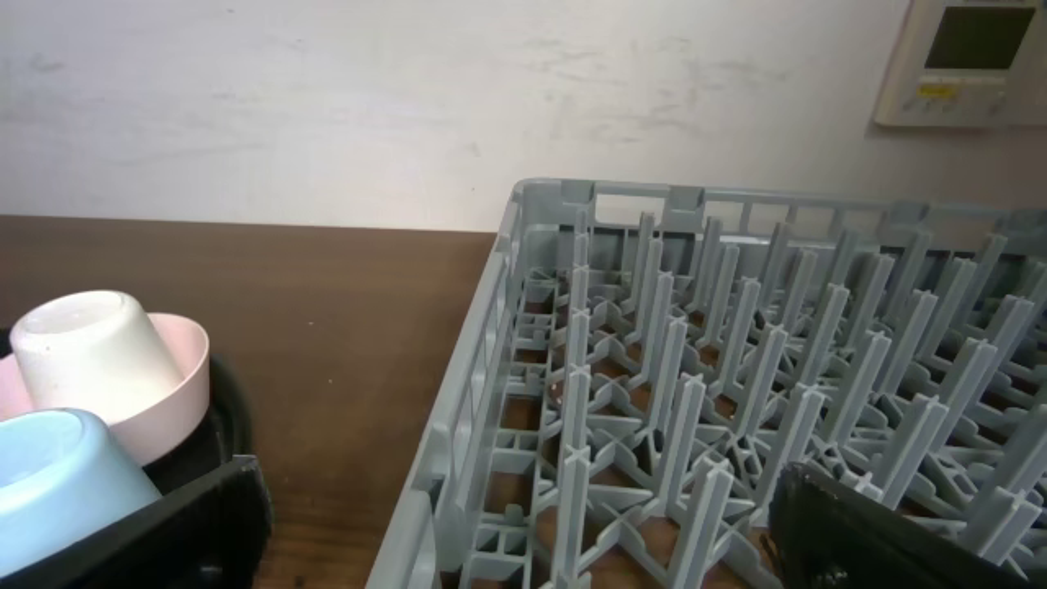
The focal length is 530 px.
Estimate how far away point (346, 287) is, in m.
0.51
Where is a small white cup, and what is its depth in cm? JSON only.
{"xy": [95, 360], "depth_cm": 27.7}
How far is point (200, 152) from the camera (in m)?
0.59
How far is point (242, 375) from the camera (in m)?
0.39
